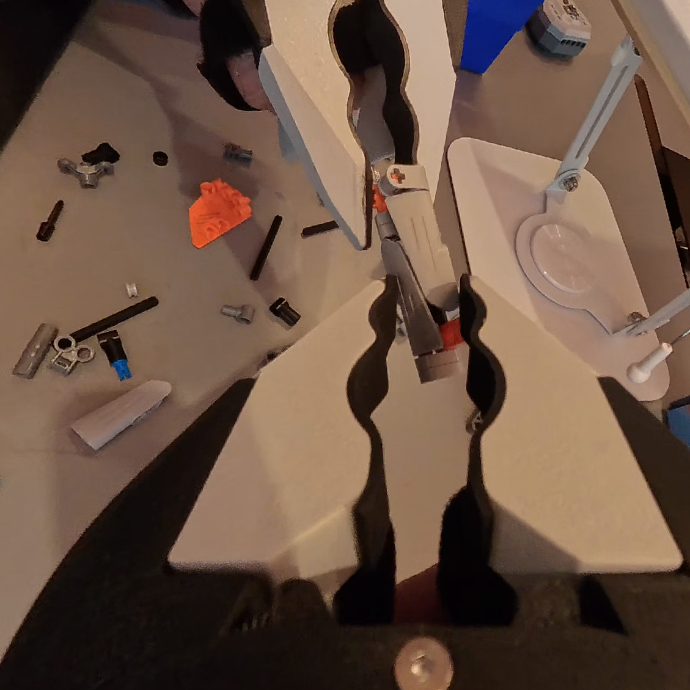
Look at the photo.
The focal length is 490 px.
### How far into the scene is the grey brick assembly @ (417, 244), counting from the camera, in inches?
5.7

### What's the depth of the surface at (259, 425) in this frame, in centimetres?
8.7

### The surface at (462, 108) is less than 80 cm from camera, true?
yes

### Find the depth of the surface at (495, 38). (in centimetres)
39.4

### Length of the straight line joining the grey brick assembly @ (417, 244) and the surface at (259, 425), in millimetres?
81

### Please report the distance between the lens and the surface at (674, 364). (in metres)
0.361

